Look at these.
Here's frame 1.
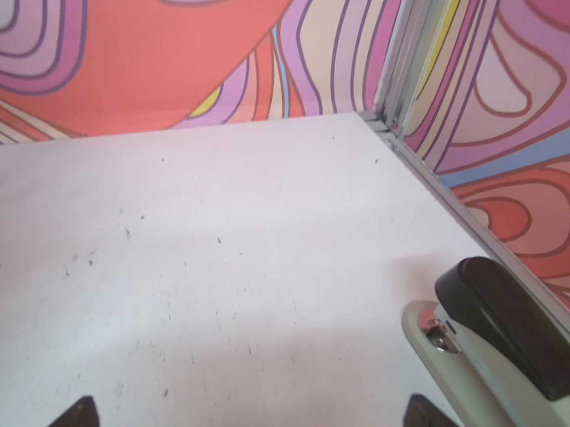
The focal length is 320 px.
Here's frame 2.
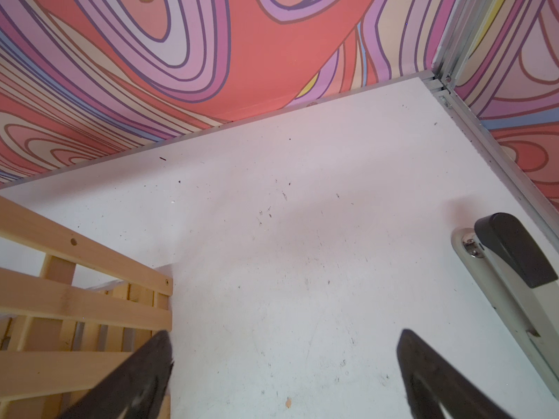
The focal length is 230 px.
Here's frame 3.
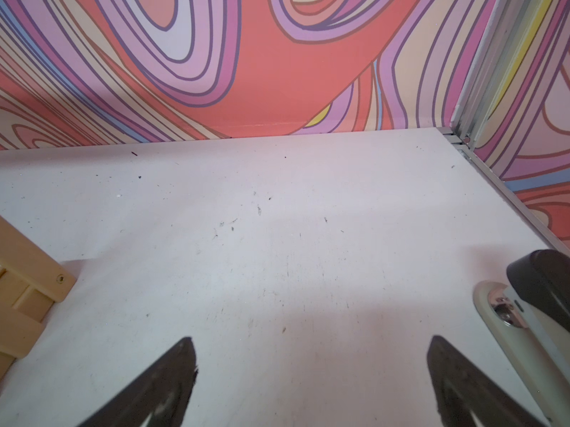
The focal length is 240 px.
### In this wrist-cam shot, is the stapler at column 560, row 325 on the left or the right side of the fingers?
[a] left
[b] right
b

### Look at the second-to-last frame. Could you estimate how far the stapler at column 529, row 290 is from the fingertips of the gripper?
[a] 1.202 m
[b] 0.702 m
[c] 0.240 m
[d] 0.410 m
c

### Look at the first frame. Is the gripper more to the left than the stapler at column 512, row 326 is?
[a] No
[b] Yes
b

